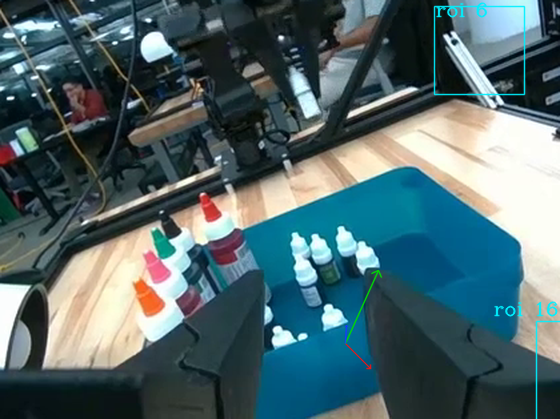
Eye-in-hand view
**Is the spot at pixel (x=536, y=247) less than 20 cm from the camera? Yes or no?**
no

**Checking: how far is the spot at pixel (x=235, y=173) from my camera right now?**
~75.7 cm

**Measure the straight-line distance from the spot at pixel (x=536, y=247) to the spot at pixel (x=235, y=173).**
~50.7 cm

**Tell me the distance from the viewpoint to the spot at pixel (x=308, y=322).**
~37.0 cm

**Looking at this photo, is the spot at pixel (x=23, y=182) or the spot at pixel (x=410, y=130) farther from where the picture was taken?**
the spot at pixel (x=23, y=182)

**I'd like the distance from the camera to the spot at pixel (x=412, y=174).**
~40.9 cm

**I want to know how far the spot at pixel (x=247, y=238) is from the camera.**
~42.1 cm

